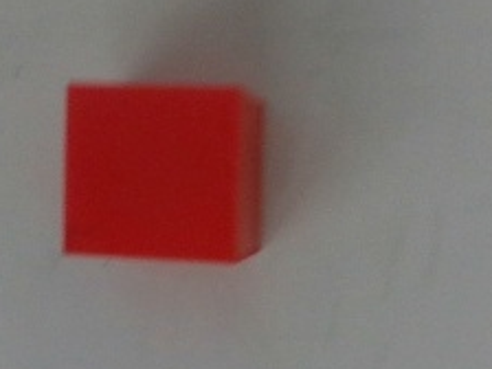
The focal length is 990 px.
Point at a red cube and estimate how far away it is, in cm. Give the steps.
Location: (163, 139)
Endpoints: (161, 257), (165, 83)
Apparent size = sqrt((165 - 161)^2 + (257 - 83)^2) = 174 px
Real size: about 4.6 cm
Distance from the camera = focal length * real size / apparent size = 990 * 4.6 / 174 = 26.2 cm
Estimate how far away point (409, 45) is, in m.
0.306
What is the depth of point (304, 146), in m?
0.313
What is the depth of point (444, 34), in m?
0.303
